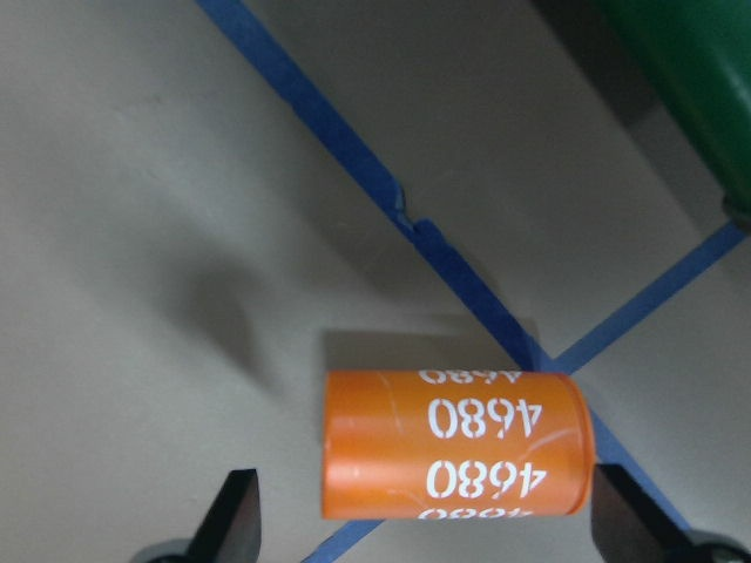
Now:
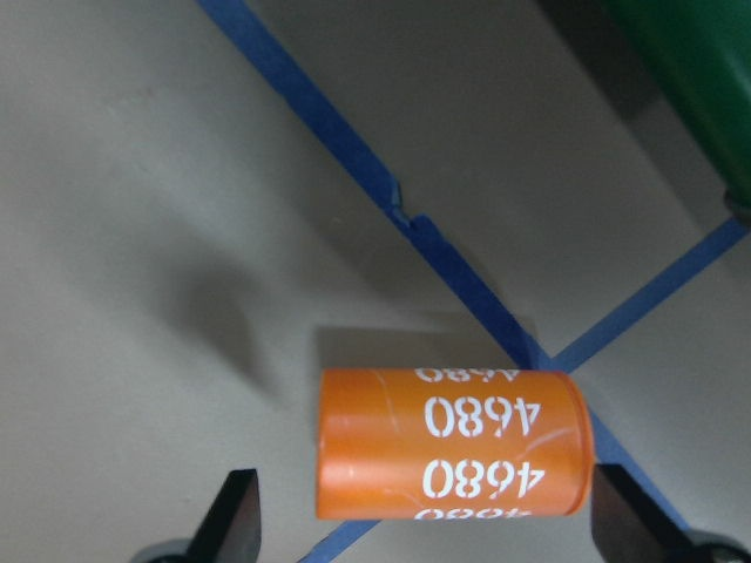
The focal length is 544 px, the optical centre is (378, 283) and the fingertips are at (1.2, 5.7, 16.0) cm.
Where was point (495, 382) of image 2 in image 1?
[498, 384]
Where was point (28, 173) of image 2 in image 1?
[40, 179]
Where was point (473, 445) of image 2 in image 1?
[476, 446]
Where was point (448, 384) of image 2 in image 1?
[452, 385]
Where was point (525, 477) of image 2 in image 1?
[527, 478]
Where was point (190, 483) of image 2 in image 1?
[197, 484]
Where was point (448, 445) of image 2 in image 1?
[451, 446]
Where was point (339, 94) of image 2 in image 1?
[344, 101]
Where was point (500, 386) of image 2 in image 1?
[502, 387]
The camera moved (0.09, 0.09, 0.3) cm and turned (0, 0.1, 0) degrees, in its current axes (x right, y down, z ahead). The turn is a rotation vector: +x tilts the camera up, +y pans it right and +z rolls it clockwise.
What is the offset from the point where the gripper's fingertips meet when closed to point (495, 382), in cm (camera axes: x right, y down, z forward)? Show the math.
In image 1: (498, 384)
Lens distortion: small
Without the rotation = (498, 384) rotated by (0, -0.1, 0) degrees = (497, 384)
Shift in x = 497 - 495 = 2 px, too small to triangulate
Estimated depth ≈ 16.6 cm
Right of the camera = (x - centre x) * depth / focal length = (495 - 378) * 16.6 / 544 = 3.6 cm
Down from the camera = (y - centre y) * depth / focal length = (382 - 283) * 16.6 / 544 = 3.0 cm
From the fingertips = (right, down, depth) - fingertips = (3.6, 3.0, 16.6) - (1.2, 5.7, 16.0) = (2.4, -2.7, 0.6) cm
Would the fingertips close on that exact spot? no
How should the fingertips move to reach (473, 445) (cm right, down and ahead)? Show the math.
In image 1: (476, 446)
Lens distortion: small
Without the rotation = (476, 446) rotated by (0, -0.1, 0) degrees = (475, 446)
Shift in x = 475 - 473 = 2 px, too small to triangulate
Estimated depth ≈ 15.5 cm
Right of the camera = (x - centre x) * depth / focal length = (473 - 378) * 15.5 / 544 = 2.7 cm
Down from the camera = (y - centre y) * depth / focal length = (445 - 283) * 15.5 / 544 = 4.6 cm
From the fingertips = (right, down, depth) - fingertips = (2.7, 4.6, 15.5) - (1.2, 5.7, 16.0) = (1.5, -1.1, -0.5) cm
Would the fingertips close on that exact spot? maybe
